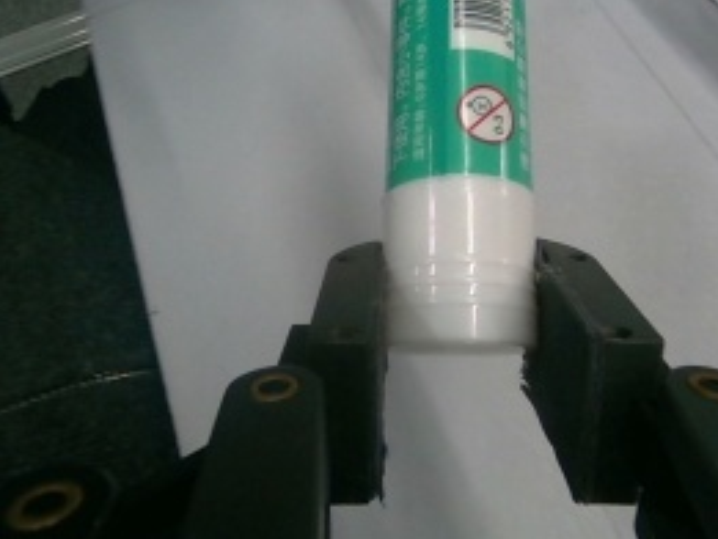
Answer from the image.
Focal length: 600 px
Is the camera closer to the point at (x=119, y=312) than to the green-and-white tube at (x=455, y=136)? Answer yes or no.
No
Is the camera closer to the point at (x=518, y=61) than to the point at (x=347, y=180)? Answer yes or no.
Yes
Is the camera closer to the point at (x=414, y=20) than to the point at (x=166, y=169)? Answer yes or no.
Yes
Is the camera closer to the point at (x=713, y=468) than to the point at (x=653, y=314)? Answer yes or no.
Yes
